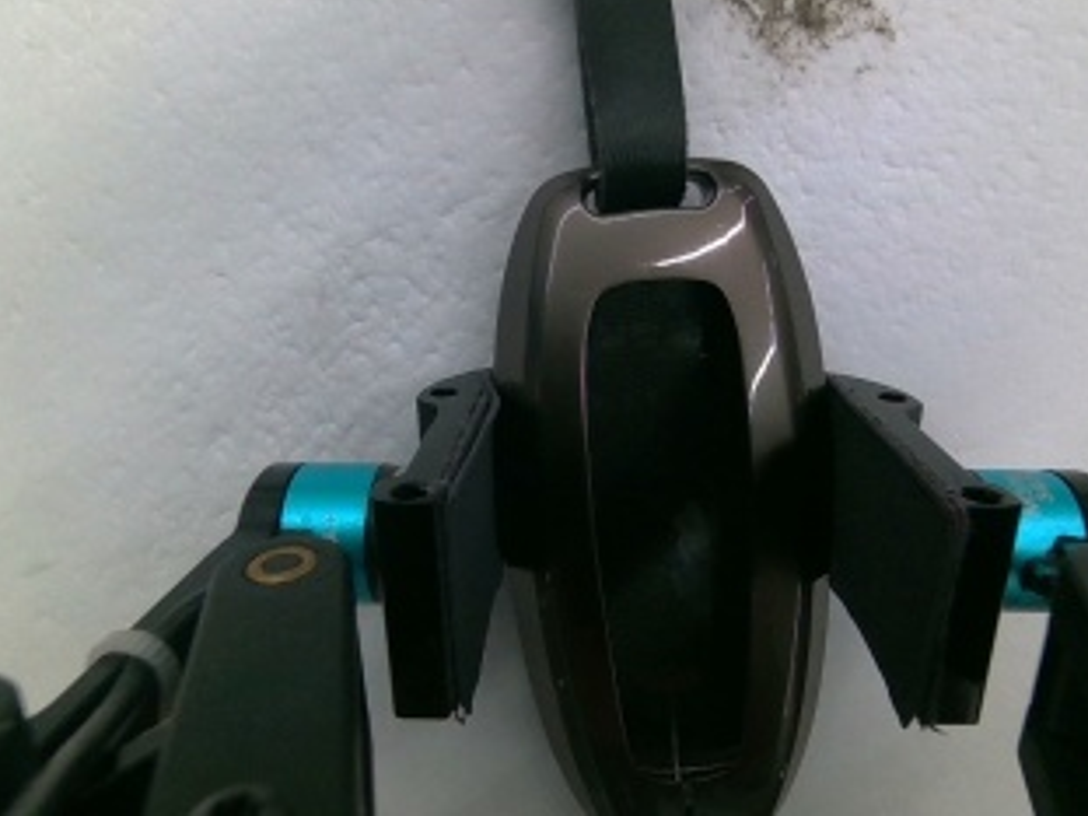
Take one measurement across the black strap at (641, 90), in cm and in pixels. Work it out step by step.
True span ~ 1.0 cm
Endpoints: (587, 96), (681, 86)
Apparent span = sqrt((681 - 587)**2 + (96 - 86)**2) = 95 px
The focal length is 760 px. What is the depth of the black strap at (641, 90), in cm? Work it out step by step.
Distance = focal length * true span / apparent span = 760 * 1.0 / 95 = 8.0 cm
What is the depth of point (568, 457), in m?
0.081
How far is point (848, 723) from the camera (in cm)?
11.5
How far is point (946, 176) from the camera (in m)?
0.104
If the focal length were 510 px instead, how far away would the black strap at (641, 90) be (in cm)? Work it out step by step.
Distance = focal length * true span / apparent span = 510 * 1.0 / 95 = 5.4 cm
